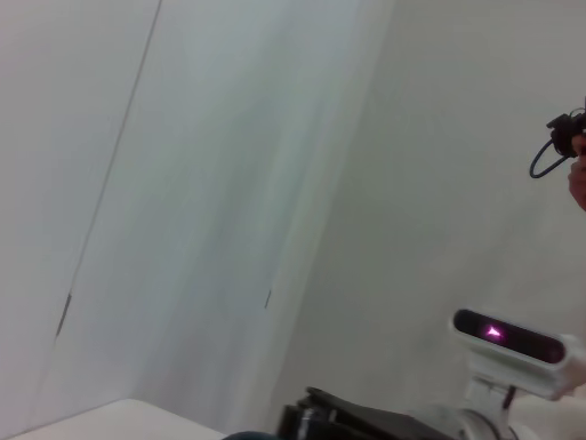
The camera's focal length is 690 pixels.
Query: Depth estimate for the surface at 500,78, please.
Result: 5.8 ft
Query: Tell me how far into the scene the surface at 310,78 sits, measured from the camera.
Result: 4.1 ft
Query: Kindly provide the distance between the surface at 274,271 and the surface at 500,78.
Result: 2.6 ft
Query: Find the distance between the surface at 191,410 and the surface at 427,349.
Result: 2.5 ft
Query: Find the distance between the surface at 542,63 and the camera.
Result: 5.8 ft
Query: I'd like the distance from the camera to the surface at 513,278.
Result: 5.7 ft
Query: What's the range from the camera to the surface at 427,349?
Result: 5.8 ft
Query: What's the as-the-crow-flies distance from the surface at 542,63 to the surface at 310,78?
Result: 2.5 ft
